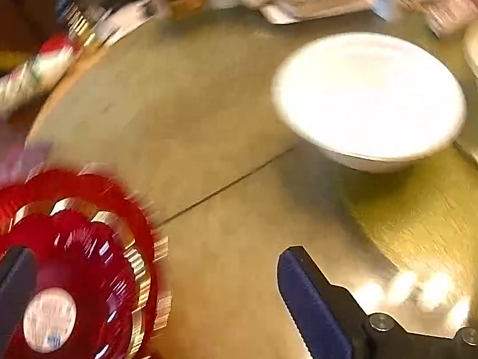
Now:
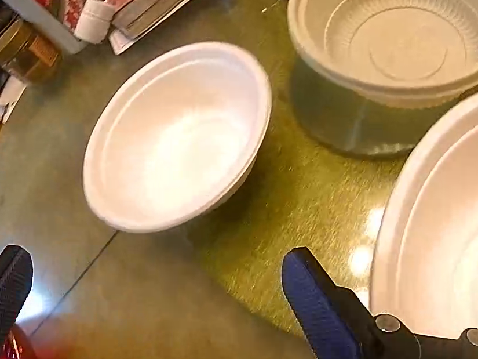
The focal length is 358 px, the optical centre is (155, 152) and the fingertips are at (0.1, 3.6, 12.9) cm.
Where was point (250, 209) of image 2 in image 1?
[401, 185]
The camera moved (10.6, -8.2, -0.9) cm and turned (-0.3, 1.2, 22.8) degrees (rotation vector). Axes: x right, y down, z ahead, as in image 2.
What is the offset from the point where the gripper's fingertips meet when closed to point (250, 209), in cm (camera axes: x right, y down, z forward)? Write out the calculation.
Match in image 1: (401, 185)
Lens distortion: too large to triangulate
Depth ≈ 21.8 cm
Right of the camera ≈ 6.0 cm
Down from the camera ≈ 3.6 cm
From the fingertips = (right, down, depth) − fingertips = (6.0, 3.6, 21.8) − (0.1, 3.6, 12.9) = (5.9, 0.0, 8.9) cm
Would the fingertips close on that exact spot? no
